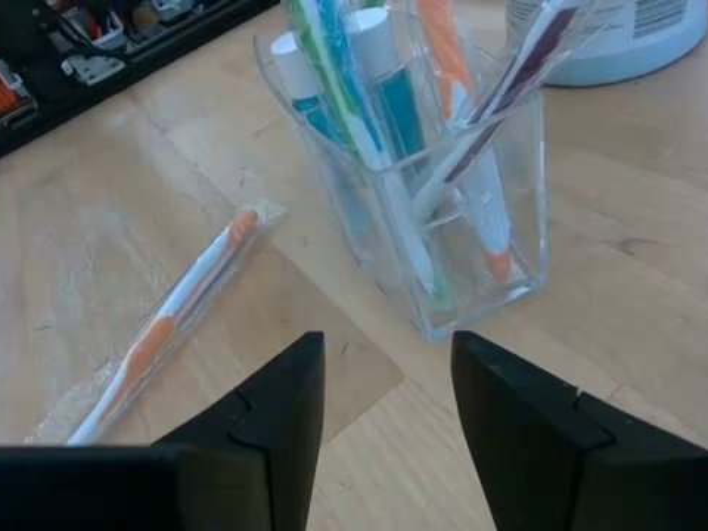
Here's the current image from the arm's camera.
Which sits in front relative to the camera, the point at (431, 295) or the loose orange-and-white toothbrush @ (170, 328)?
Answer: The point at (431, 295) is in front.
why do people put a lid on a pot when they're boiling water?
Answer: it traps the heat so the water boils faster.
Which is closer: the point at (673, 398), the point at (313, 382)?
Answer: It looks like the point at (313, 382) is nearer.
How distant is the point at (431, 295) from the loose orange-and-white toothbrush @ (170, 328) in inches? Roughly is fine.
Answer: Roughly 5 inches in a straight line.
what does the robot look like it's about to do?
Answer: pick up a wrapped toothbrush, maybe to put it away
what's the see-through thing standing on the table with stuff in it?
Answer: a clear plastic cup or holder
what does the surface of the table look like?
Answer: it's light brown with a wood grain and visible seams between the boards.
